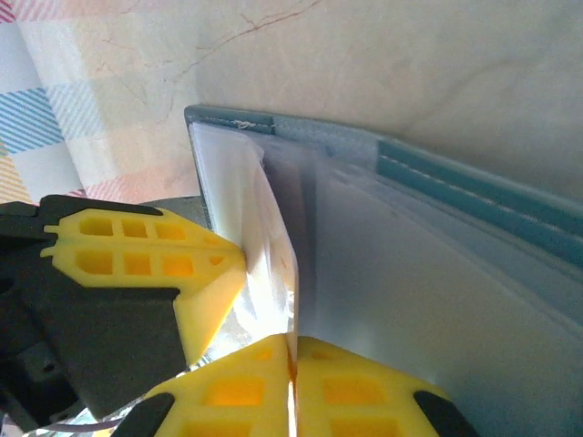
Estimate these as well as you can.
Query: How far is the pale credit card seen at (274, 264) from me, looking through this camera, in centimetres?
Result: About 11.2 centimetres
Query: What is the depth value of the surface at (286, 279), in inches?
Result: About 4.1 inches
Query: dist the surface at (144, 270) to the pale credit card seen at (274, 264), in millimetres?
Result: About 41 millimetres
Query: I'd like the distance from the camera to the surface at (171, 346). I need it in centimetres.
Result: About 11.1 centimetres
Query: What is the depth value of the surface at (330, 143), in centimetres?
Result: About 8.7 centimetres
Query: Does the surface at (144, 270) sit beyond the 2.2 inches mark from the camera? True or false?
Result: True
